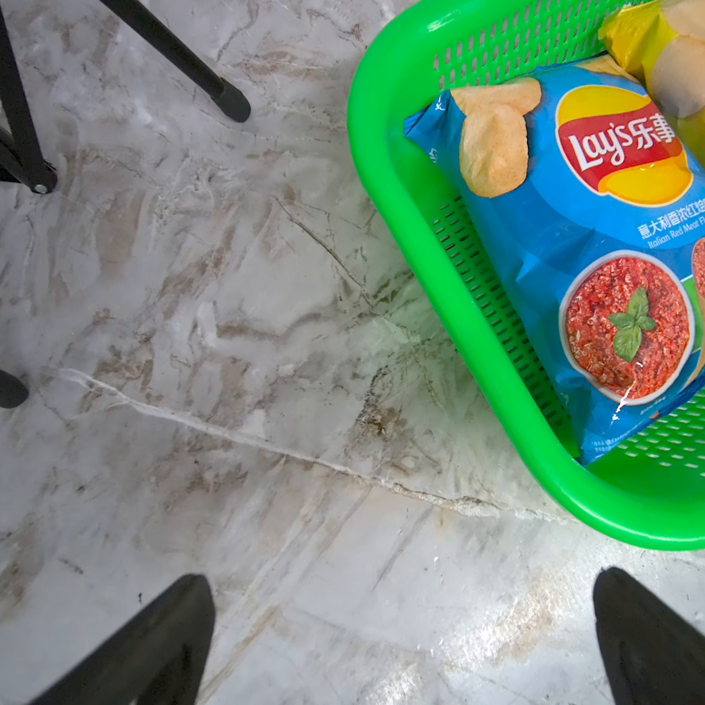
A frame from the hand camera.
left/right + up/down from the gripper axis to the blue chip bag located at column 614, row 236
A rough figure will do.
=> Right by 10 cm / up by 5 cm
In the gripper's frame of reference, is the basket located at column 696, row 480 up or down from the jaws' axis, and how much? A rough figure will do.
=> Down by 3 cm
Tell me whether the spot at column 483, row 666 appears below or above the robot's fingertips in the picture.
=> Below
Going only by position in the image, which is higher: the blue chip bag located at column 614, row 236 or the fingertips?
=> The blue chip bag located at column 614, row 236
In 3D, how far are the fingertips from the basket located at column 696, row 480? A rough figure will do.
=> About 15 cm
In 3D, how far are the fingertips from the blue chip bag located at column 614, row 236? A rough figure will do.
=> About 18 cm
